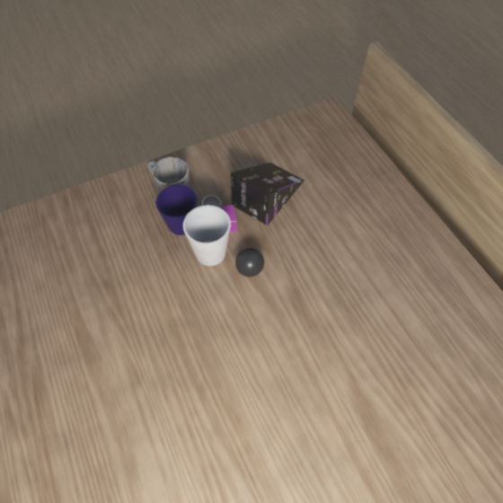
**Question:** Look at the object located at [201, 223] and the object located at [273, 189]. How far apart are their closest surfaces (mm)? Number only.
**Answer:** 77

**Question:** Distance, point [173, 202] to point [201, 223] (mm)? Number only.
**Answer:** 95

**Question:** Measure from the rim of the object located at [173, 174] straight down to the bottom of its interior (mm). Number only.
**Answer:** 61

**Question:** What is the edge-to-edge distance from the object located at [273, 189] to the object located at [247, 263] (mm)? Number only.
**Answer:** 82

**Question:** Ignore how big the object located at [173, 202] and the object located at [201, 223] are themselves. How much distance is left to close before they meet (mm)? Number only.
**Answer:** 14

